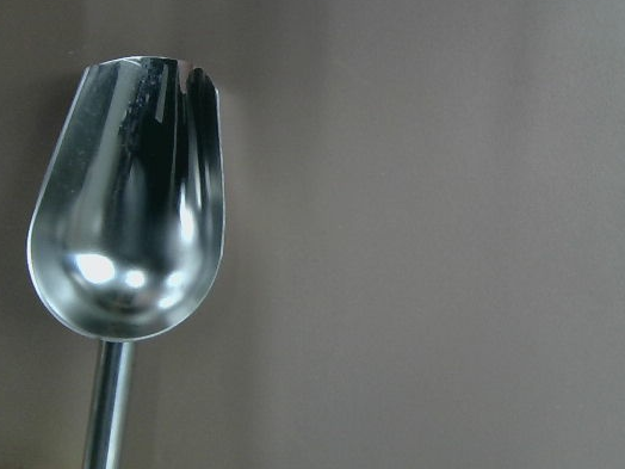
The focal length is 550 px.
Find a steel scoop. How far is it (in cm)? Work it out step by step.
Location: (127, 230)
Edge pixels: (29, 233), (209, 287)
Apparent size = √((209 - 29)² + (287 - 233)²) = 188 px
Real size ≈ 9.4 cm
Distance from the camera = focal length · real size / apparent size = 550 · 9.4 / 188 = 27.5 cm
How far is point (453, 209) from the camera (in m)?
0.327
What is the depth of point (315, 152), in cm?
32.0
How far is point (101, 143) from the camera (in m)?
0.291
